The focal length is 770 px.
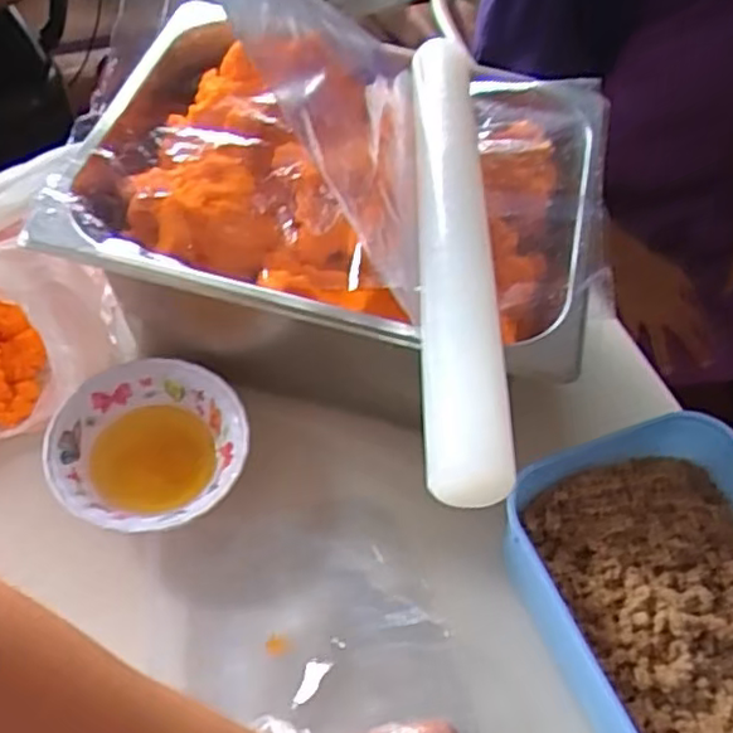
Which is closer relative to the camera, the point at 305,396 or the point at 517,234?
the point at 517,234

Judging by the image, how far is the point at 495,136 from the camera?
524 mm

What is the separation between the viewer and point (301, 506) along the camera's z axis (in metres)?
0.496

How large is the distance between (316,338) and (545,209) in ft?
0.554

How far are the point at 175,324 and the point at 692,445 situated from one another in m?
0.346

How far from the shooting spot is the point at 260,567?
468 mm

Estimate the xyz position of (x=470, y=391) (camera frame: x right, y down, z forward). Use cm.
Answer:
(4.8, 1.1, 35.7)

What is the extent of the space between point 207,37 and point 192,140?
0.323ft

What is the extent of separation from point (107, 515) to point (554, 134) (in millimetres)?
374

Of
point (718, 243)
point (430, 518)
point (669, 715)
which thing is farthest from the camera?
point (718, 243)

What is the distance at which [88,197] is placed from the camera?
463mm

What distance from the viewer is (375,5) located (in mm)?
1191

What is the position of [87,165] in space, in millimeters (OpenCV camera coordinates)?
(-175, -126, 481)

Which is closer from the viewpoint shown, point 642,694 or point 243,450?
point 642,694

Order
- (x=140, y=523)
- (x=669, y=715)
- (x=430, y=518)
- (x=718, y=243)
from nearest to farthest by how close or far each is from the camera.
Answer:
1. (x=669, y=715)
2. (x=140, y=523)
3. (x=430, y=518)
4. (x=718, y=243)

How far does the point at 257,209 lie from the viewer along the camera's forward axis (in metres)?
0.460

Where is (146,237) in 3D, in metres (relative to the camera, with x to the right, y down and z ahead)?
(-0.132, -0.077, 0.459)

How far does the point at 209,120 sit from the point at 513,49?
420mm

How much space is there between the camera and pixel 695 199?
888 mm

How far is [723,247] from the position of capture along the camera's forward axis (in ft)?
3.123

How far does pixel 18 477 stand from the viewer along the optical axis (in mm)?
501

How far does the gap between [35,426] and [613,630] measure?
38.4cm
